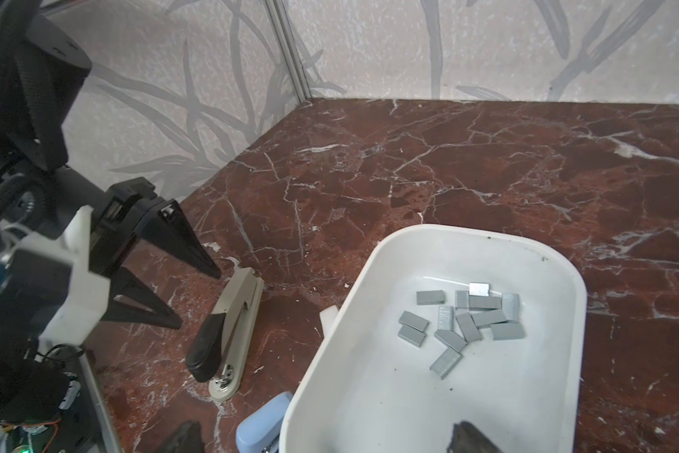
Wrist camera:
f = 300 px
> Ignoring left-right and up-down, how far ahead of the fingers along the approach axis is the staples near 466,319?
16.9 cm.
> Which way to the staples near 466,319 from the tool tip, left or right?
Right.
> does the gripper need to shift left to line up with the white oval plastic tray near 517,410
No.
> What's the forward offset of the white oval plastic tray near 517,410 from the fingertips along the tool axis?
9.4 cm.
